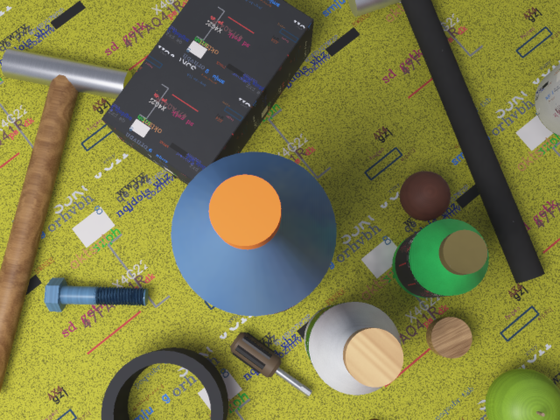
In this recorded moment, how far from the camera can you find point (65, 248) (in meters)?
0.587

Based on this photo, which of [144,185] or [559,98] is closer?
[559,98]

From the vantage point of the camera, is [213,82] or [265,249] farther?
[213,82]

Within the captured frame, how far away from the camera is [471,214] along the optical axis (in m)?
0.589

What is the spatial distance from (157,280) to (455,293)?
0.835 feet

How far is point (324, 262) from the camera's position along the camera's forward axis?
1.131ft

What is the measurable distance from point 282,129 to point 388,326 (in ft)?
0.792

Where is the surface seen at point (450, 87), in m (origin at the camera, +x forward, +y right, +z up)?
(0.582, 0.148, 0.107)

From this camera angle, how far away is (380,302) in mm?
578

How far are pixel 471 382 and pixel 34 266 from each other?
1.282 ft

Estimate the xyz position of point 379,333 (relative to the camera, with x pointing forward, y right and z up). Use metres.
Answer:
(0.347, 0.052, -0.064)

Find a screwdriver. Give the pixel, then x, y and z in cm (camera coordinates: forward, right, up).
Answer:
(262, 360), at (55.1, -1.4, -12.4)

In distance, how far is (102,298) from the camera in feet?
1.844

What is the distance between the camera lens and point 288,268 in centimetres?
32.1

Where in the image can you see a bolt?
[90,295]

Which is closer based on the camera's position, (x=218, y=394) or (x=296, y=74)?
(x=218, y=394)

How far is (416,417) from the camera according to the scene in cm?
56.3

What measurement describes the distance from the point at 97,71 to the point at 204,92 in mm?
114

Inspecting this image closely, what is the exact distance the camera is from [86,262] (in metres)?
0.585
